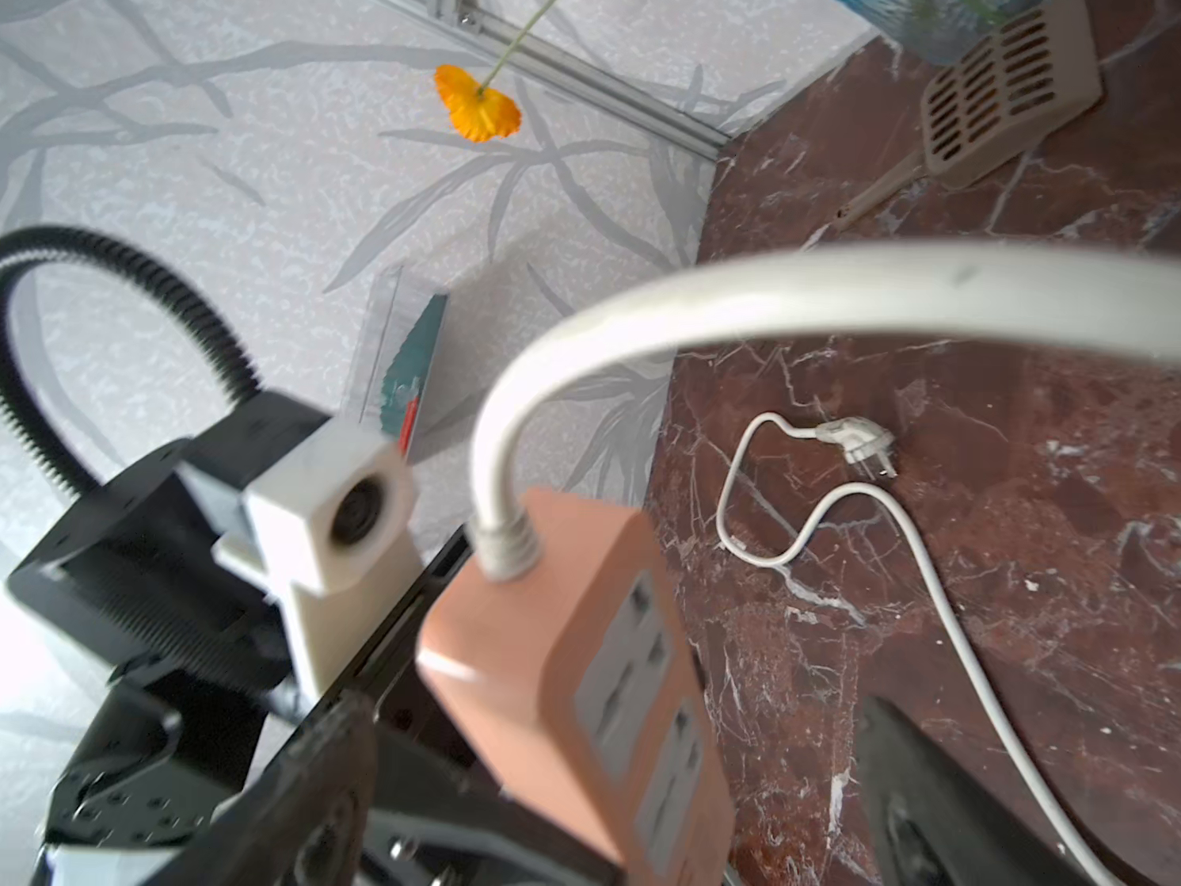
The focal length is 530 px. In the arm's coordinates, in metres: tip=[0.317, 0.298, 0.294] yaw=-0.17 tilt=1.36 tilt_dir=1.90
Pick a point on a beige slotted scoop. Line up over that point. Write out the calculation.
Beige slotted scoop: pixel (1021, 82)
Going straight down, the gripper lands at: (614, 718)
Error right in the image ≈ 0.039 m
Error up in the image ≈ 0.339 m
Image right, in the arm's axes = (cos(yaw), sin(yaw)) = (cos(-0.17), sin(-0.17)) = (0.986, -0.169)
Image up, in the arm's axes = (-sin(yaw), cos(yaw)) = (0.169, 0.986)
Move = error right × image right + error up × image up = 0.039 × (0.986, -0.169) + 0.339 × (0.169, 0.986) = (0.096, 0.328) m
Target = tip + move = (0.317, 0.298) + (0.096, 0.328) = (0.413, 0.626) m
Distance to move = √(0.096² + 0.328²) = 0.342 m
Lined up before moving (within 0.02 m)? 0.342 ≥ 0.02, so no
